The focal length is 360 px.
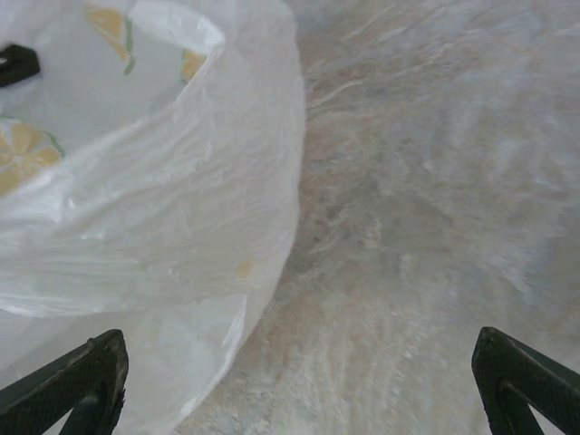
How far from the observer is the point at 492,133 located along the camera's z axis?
29.7 centimetres

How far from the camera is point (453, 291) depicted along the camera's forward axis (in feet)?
0.829

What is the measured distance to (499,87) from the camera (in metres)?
0.315

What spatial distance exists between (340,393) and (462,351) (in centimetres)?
8.9

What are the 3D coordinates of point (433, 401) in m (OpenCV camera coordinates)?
(0.091, 0.119, 0.227)

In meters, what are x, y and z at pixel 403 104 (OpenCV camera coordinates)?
(0.109, -0.112, 0.348)

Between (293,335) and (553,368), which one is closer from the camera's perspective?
(553,368)

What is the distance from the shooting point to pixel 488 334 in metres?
0.088

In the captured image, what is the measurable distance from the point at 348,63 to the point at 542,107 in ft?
0.668

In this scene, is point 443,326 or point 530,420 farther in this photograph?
point 443,326

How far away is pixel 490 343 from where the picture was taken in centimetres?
8.6

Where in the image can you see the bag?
[137, 181]

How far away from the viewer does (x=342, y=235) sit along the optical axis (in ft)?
1.012

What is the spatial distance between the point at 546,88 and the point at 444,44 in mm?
112

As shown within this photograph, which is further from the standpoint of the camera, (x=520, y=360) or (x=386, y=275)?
(x=386, y=275)

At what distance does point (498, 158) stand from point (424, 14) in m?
0.212

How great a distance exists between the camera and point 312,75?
422 mm

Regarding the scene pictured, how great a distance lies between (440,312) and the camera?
0.819 feet
